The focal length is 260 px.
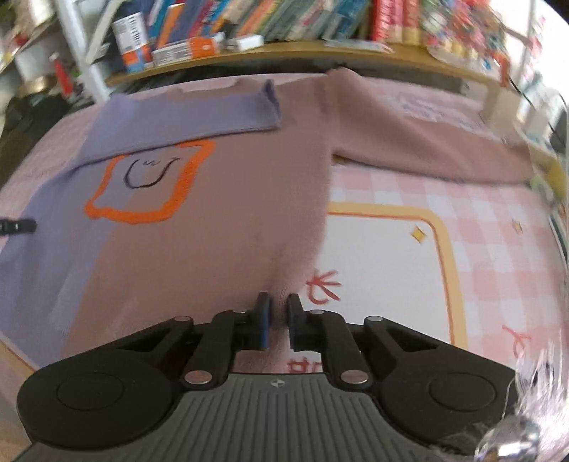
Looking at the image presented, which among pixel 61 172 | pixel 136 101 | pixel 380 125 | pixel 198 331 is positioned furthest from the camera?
pixel 136 101

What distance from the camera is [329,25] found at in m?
0.37

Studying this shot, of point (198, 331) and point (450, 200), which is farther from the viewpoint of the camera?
point (450, 200)

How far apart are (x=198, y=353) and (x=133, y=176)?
0.859 feet

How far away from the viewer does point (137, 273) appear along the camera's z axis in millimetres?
187

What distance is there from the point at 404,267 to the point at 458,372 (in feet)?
0.45

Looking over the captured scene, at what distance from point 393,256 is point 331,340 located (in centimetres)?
13.2

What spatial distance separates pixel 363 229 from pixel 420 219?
0.05 metres

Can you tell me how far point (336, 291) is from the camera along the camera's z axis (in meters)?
0.17

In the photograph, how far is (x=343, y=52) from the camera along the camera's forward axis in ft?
1.17

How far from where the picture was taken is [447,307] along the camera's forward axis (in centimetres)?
15.5

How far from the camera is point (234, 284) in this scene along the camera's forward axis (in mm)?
171

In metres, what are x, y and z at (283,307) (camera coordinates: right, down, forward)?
(0.005, 0.038, 0.144)

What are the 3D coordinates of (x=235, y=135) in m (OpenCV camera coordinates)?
(-0.044, -0.114, 0.280)

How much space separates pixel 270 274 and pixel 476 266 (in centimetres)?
16.5

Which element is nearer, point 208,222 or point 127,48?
point 208,222

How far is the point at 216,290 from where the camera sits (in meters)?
0.17

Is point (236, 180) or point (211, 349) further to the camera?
point (236, 180)

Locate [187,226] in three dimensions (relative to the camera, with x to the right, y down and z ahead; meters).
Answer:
(-0.071, -0.009, 0.211)

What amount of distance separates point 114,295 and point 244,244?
105 millimetres

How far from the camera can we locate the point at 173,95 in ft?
1.25

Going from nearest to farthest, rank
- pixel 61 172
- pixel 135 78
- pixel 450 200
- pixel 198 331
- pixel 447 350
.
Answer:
pixel 447 350 < pixel 198 331 < pixel 450 200 < pixel 61 172 < pixel 135 78

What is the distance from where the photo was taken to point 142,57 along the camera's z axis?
427 millimetres
